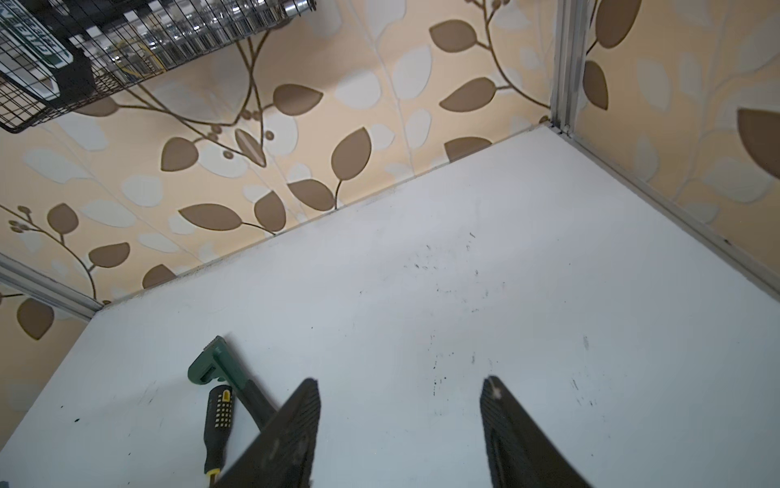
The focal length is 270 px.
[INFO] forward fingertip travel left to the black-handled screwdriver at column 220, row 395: 17.5 centimeters.
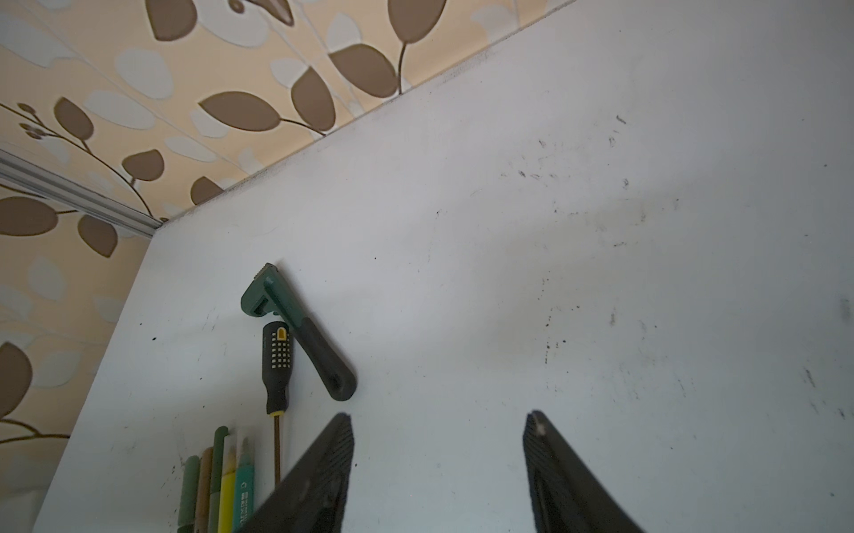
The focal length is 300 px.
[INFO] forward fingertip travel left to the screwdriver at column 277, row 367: 17.5 centimeters.
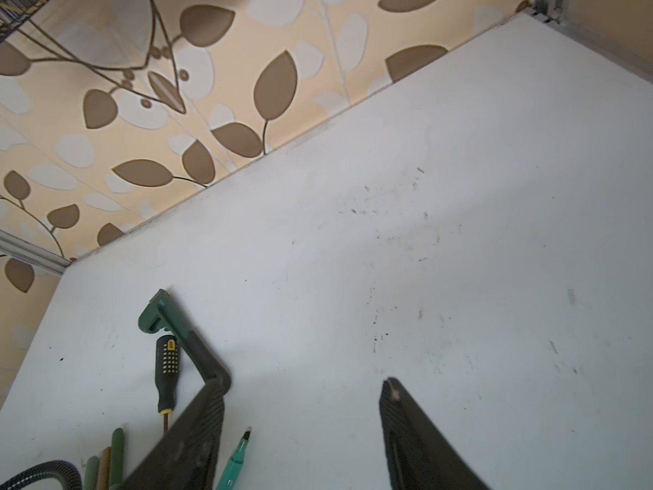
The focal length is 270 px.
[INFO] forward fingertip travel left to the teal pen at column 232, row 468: 8.6 centimeters.
